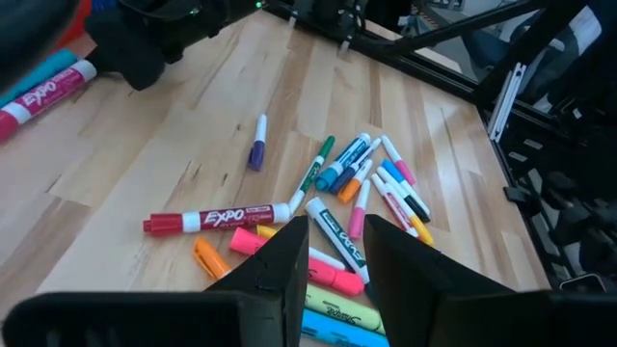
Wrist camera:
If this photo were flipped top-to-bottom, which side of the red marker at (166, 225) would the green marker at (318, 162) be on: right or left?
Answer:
Right
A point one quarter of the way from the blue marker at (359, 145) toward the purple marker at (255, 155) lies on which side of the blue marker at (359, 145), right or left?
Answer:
Left
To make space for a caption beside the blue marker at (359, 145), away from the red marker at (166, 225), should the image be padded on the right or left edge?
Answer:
Right
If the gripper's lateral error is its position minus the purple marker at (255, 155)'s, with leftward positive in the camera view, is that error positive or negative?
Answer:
Negative
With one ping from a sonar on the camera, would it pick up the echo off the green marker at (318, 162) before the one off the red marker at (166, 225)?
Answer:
No
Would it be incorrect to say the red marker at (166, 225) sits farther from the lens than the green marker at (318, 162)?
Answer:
Yes
